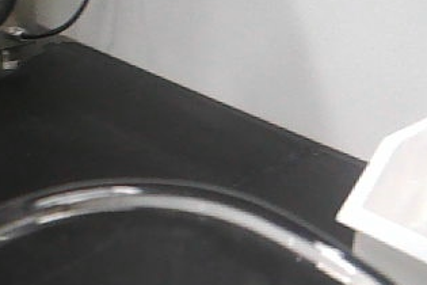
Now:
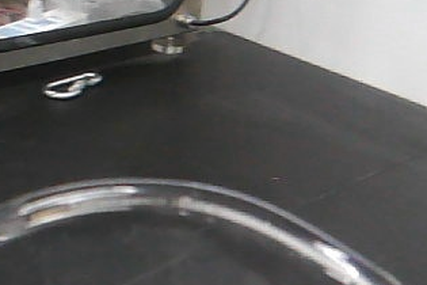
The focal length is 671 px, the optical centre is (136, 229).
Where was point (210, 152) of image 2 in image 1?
[8, 189]
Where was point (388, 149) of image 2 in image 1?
[214, 176]
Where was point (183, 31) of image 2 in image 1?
[17, 45]
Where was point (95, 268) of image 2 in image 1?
moved
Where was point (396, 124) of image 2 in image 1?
[232, 144]
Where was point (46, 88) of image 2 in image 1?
out of view
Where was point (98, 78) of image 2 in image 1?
out of view
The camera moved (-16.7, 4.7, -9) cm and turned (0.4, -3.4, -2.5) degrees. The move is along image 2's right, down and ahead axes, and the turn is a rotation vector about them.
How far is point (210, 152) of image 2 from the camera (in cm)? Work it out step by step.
Match in image 1: (8, 189)
Lens distortion: small
With the camera's turn undone = (8, 189) rotated by (-0.4, 3.4, 2.5) degrees = (51, 189)
Shift in x = 51 - 210 = -159 px
Pixels from centre = 51 - 136 = -85 px
Depth = (focal length · move right - pixels from centre · move ahead) / shift = (671 · (-16.7) - (-85) · (-9)) / (-159) = (-11205.7 - 765) / (-159) = -11970.7 / (-159) = 75.3 cm
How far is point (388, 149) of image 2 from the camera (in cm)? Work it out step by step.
Match in image 1: (214, 176)
Lens distortion: small
With the camera's turn undone = (214, 176) rotated by (-0.4, 3.4, 2.5) degrees = (257, 185)
Shift in x = 257 - 388 = -131 px
Pixels from centre = 257 - 136 = 121 px
Depth = (focal length · move right - pixels from centre · move ahead) / shift = (671 · (-16.7) - 121 · (-9)) / (-131) = (-11205.7 - (-1089)) / (-131) = -10116.7 / (-131) = 77.2 cm
